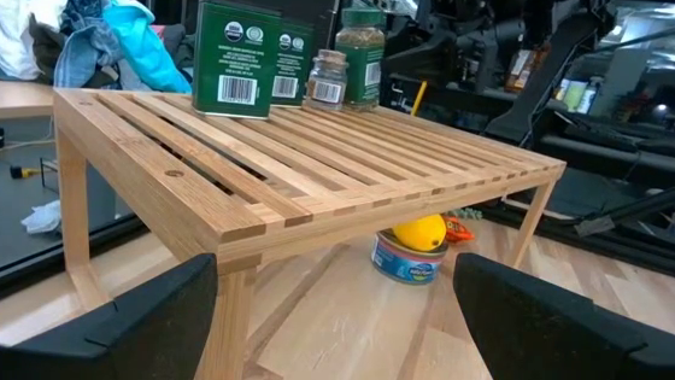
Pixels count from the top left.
How far apart sideways are the gripper tips and the dark green squarish tin seen at (239,27), and in what direction in cm? Reply in plain English.
5.1 cm to the left.
Straight-line distance, gripper fingertips to the green jar seen at (359,40) in cm? Reply in plain English.
Distance is 38.0 cm.
How far ahead of the fingertips is the dark green squarish tin seen at (239,27), measured along the gripper's pointing direction in cm? Reply in plain English.
Estimated 21.3 cm.
up or down in the picture so the gripper points at the dark green squarish tin seen at (239,27)
Reply in plain English.
The answer is up.
